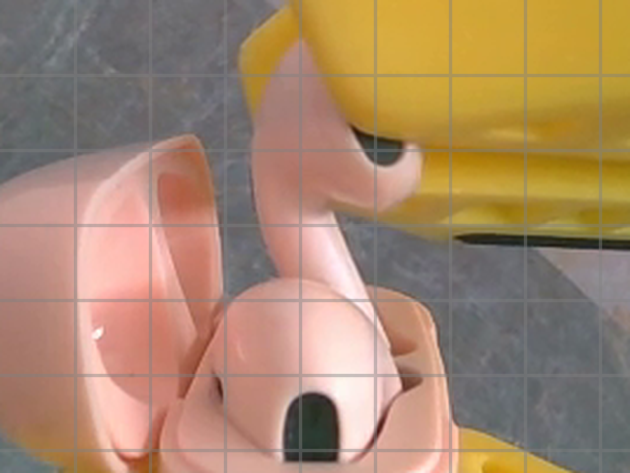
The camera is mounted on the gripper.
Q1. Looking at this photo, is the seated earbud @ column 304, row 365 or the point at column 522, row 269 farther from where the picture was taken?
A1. point at column 522, row 269

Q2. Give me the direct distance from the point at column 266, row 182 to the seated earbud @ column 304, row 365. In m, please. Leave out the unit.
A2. 0.021

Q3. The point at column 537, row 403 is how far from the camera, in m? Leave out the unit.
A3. 0.521

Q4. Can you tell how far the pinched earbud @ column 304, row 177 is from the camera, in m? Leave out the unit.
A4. 0.074

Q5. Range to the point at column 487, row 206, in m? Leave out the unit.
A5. 0.101

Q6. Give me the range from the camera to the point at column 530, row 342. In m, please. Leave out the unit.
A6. 0.561

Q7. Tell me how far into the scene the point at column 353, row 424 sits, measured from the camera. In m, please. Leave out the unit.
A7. 0.060

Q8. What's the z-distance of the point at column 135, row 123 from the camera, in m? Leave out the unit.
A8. 0.495

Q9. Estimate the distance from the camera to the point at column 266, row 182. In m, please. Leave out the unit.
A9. 0.076

